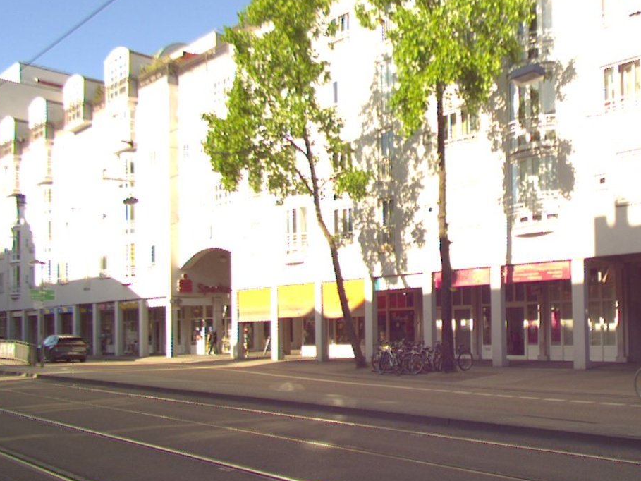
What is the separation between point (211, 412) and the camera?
1380 centimetres

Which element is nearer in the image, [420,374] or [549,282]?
[420,374]

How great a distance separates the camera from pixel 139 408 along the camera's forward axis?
15285mm

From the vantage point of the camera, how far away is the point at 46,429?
483 inches

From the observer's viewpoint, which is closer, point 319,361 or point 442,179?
point 442,179

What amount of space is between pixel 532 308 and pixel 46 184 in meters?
41.3

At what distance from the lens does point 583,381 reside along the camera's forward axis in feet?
56.8

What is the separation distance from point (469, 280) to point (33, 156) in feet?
140

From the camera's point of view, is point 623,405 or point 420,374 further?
point 420,374

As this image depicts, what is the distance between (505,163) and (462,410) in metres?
14.6

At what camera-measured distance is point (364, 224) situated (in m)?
29.5

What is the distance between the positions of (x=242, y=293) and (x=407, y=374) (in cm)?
1547

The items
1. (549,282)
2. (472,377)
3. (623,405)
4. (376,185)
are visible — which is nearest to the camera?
(623,405)

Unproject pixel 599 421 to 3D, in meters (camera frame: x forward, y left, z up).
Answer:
(9.27, -3.90, -2.46)

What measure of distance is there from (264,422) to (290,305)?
21.2 metres

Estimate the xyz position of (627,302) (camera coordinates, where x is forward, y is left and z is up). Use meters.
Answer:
(23.07, -10.67, -2.05)

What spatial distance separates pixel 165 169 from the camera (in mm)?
42903

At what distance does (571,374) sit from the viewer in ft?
64.3

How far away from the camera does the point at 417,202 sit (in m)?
27.2

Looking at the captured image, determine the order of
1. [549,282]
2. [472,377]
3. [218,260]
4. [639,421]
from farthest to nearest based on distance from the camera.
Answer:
[218,260], [549,282], [472,377], [639,421]

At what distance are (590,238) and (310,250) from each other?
14.1m

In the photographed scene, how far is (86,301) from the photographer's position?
166ft

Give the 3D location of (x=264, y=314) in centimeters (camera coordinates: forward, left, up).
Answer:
(3473, 257, -351)
